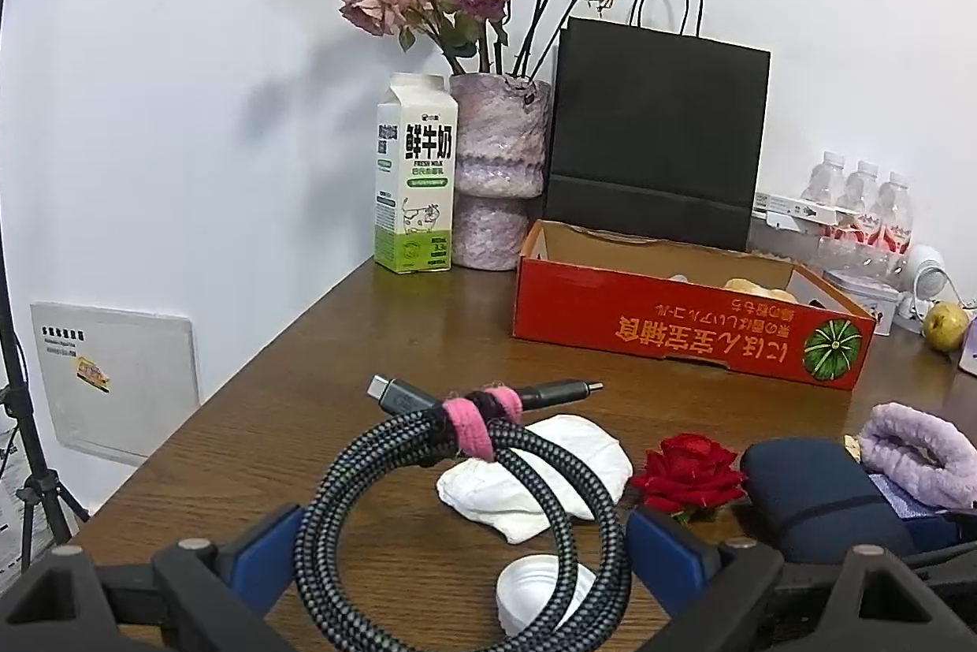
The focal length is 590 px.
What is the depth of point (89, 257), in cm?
90.7
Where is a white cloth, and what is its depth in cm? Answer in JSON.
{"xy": [483, 492], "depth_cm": 27.9}
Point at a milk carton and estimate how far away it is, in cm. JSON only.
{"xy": [417, 111], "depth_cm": 60.9}
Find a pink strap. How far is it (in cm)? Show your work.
Position in the image: (466, 417)
Edge pixels: (457, 397), (480, 458)
Size in pixels = √((480 − 457)² + (458 − 397)²) = 65 px
Actual size ≈ 1.8 cm
Depth = focal length × actual size ÷ size in pixels = 590 × 1.8 ÷ 65 = 16.3 cm
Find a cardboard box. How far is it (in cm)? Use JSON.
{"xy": [588, 289], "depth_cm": 47.1}
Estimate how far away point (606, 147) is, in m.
0.650
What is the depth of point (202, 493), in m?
0.272
